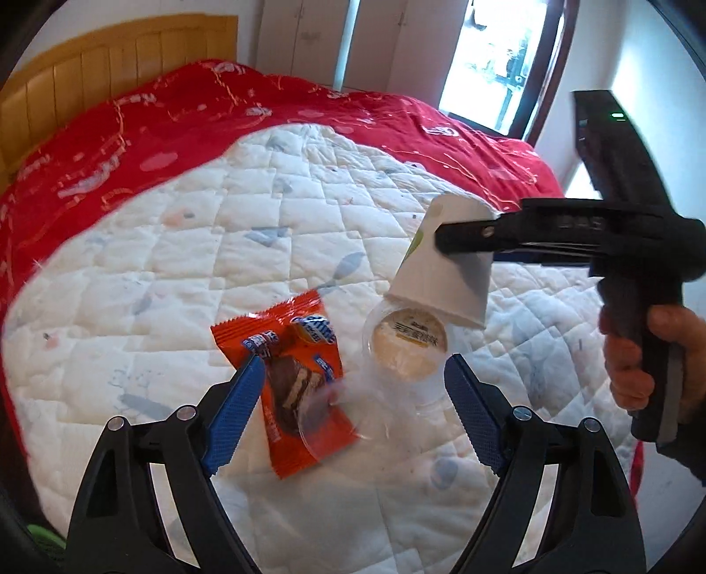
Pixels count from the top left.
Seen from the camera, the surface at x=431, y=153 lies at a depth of 63.1cm.
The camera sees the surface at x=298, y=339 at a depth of 15.9cm.
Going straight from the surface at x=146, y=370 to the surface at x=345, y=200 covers 31.6cm.
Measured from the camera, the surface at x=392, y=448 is 15.8cm away.
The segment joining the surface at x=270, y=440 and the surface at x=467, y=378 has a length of 10.6cm.
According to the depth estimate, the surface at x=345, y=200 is 36.8cm from the camera.
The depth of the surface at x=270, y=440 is 12.6cm.
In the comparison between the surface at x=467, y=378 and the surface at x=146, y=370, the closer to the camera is the surface at x=467, y=378.
